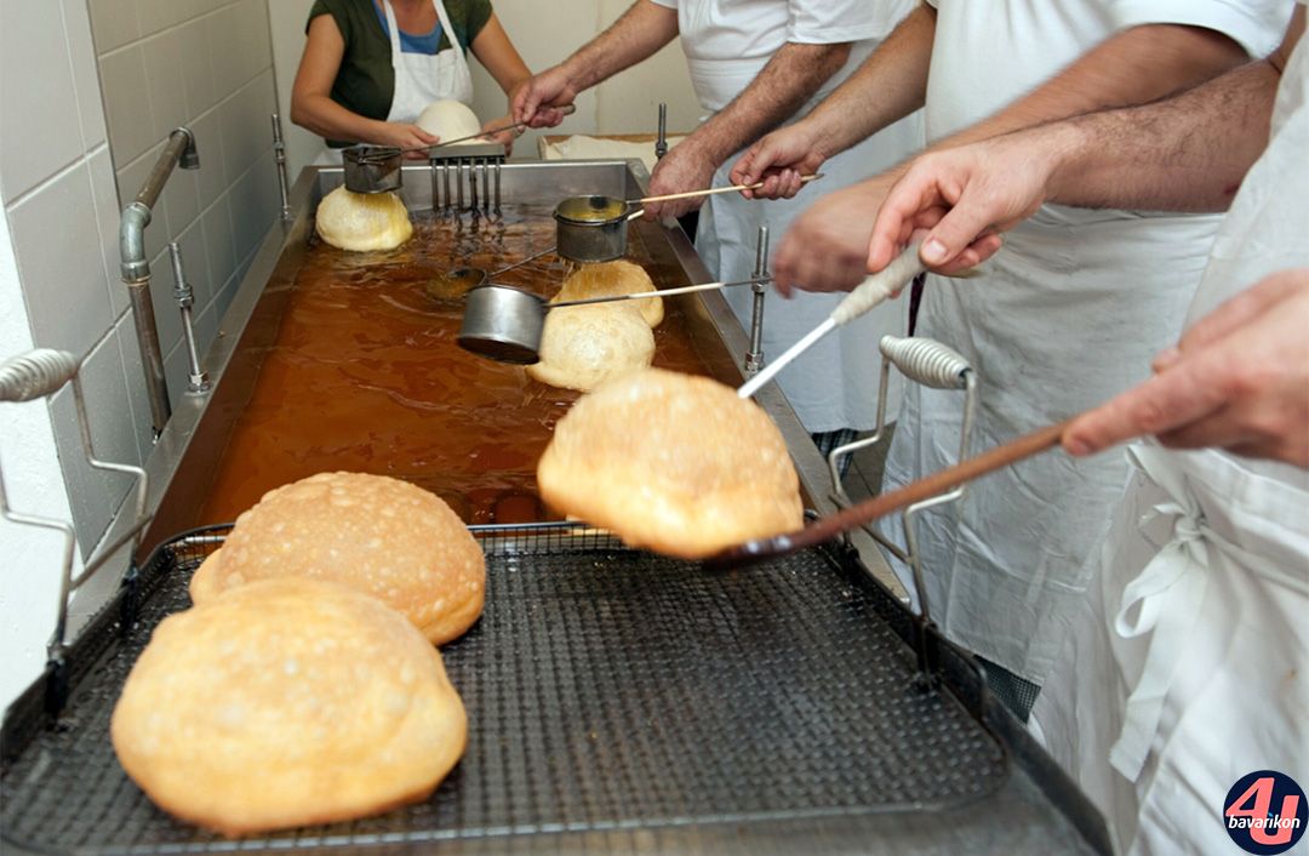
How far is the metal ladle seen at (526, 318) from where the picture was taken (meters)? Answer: 1.39 m from the camera.
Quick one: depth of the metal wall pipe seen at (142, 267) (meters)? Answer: It's about 1.45 m away.
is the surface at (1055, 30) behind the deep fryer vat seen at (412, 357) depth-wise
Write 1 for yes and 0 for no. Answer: 0
